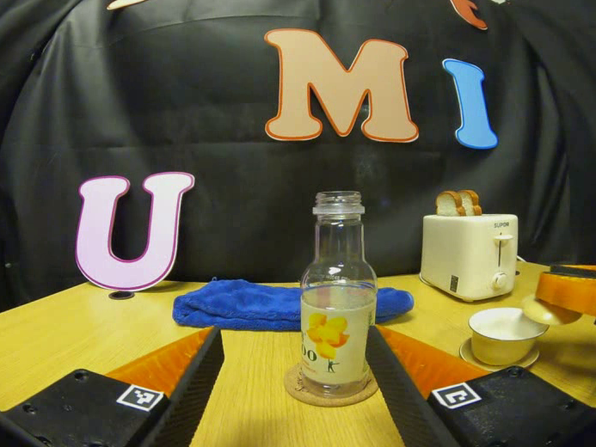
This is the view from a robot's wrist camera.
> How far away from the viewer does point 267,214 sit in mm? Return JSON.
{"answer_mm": 615}
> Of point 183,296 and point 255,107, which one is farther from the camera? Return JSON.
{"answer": "point 255,107"}
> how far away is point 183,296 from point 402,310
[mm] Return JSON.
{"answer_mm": 321}
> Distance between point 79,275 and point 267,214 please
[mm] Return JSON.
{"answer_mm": 536}
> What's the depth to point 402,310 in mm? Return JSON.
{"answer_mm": 371}
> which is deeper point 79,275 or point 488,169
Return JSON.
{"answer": "point 488,169"}
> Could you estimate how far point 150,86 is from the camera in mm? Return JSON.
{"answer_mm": 546}
